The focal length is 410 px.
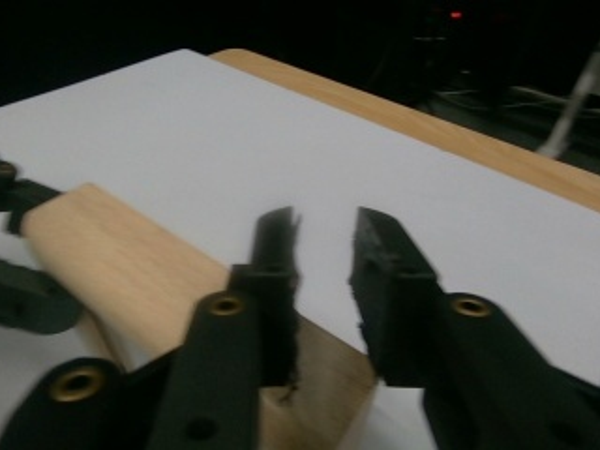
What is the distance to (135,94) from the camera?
46.9 cm

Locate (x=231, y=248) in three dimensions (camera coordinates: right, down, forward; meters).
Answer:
(-0.049, 0.017, 0.290)

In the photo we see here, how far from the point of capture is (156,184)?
0.342m

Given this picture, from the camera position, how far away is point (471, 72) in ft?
6.498

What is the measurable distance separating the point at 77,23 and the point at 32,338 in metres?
0.891

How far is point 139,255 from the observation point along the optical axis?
5.00 inches

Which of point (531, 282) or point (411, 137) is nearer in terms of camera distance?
point (531, 282)

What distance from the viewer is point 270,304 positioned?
76 mm

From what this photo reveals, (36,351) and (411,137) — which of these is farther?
(411,137)

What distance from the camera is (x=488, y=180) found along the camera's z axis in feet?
1.189

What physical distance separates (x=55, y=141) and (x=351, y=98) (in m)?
0.341

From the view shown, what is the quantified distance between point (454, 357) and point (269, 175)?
307 millimetres

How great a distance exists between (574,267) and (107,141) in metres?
0.408

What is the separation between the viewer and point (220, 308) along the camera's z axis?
7.1 centimetres

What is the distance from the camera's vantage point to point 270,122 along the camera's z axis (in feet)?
1.404

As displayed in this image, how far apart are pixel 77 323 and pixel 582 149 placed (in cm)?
185.1

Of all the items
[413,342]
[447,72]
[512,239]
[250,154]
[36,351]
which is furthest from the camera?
[447,72]

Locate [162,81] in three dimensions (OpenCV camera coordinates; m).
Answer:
(-0.171, -0.178, 0.497)

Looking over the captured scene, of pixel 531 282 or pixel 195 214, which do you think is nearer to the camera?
pixel 531 282

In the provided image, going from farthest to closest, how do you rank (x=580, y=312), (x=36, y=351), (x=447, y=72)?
(x=447, y=72), (x=580, y=312), (x=36, y=351)

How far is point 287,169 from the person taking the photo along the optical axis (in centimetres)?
36.5

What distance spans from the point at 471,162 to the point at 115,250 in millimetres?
343

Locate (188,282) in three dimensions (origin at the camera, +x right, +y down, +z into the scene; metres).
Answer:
(-0.034, 0.017, 0.123)
